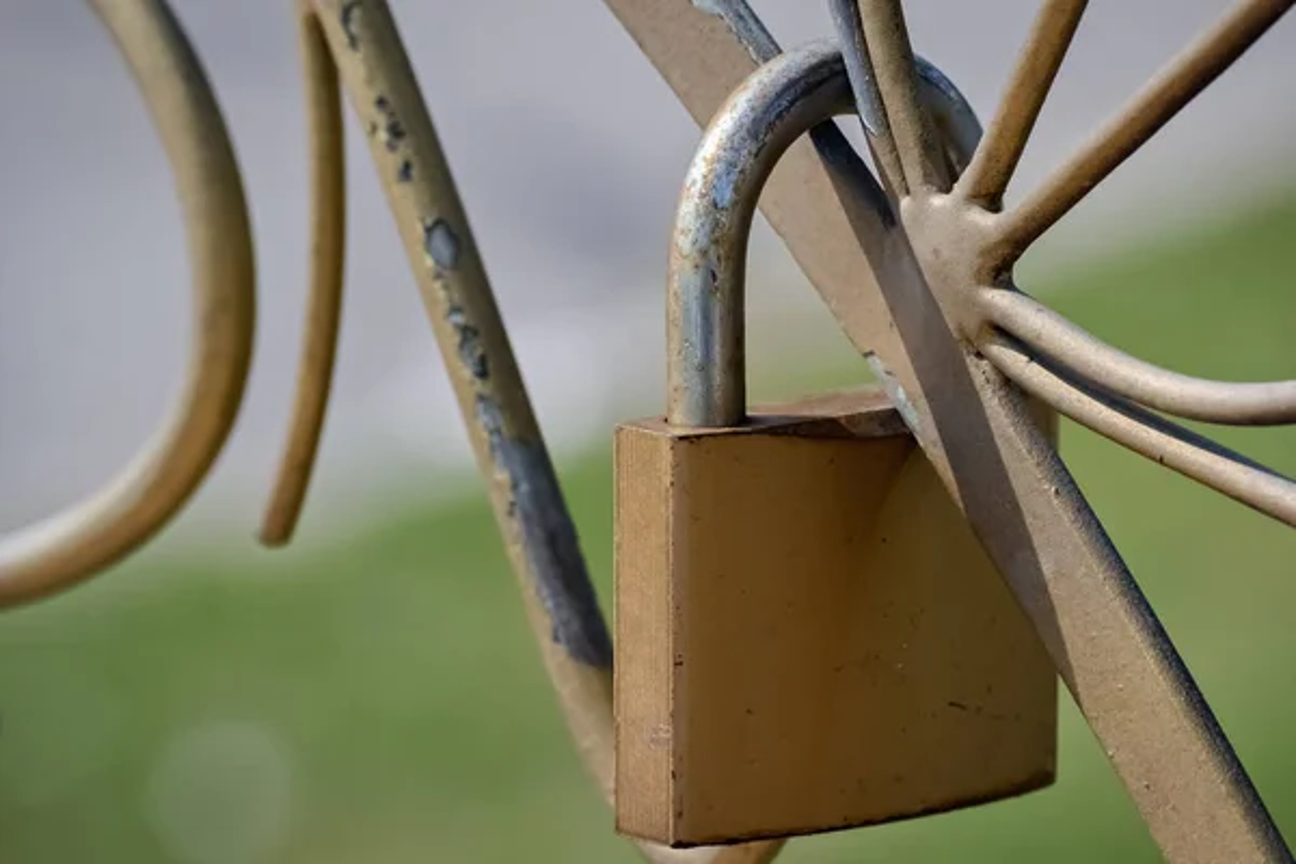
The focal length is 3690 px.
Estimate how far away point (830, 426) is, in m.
0.373
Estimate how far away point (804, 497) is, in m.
0.371
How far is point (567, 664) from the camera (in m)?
0.444
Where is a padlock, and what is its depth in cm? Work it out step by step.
Position in the image: (802, 590)
Edges: (705, 143), (873, 817)
Size in the image = sqrt((873 - 705)**2 + (817 - 143)**2) = 695 px
Real size ~ 7.0 cm
Depth = focal length * real size / size in the image = 3690 * 7.0 / 695 = 37.2 cm
